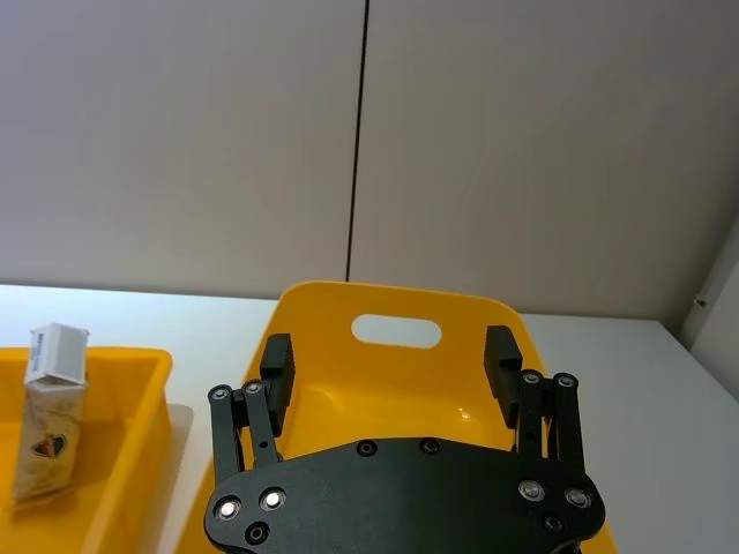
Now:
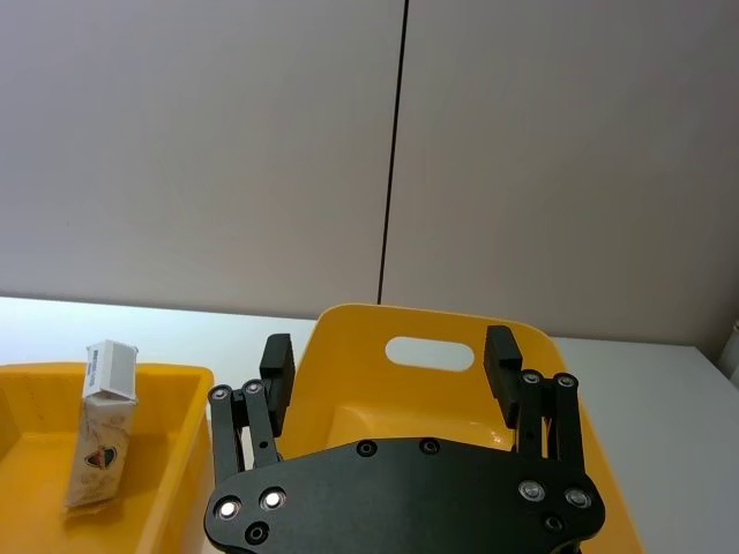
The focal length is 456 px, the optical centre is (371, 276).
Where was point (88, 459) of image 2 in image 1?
[35, 449]
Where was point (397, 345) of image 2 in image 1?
[364, 323]
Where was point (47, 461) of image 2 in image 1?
out of view
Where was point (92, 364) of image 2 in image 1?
[37, 348]
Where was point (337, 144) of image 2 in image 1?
[301, 116]
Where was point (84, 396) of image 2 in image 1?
[27, 382]
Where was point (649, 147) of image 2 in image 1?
[617, 121]
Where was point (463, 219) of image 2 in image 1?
[432, 195]
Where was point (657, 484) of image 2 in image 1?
[620, 454]
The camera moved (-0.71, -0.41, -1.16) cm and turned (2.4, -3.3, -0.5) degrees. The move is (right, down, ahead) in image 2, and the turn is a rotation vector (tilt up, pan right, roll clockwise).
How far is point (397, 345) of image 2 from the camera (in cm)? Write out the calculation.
In image 1: (364, 323)
Lens distortion: small
With the camera's turn undone = (364, 323) rotated by (-2.4, 3.3, 0.5) degrees = (390, 342)
Parallax in x = 390 - 397 = -7 px, too small to triangulate
Depth ≈ 55.1 cm
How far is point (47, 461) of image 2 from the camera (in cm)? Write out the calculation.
In image 1: out of view, so can't triangulate
Depth ≈ 36.8 cm
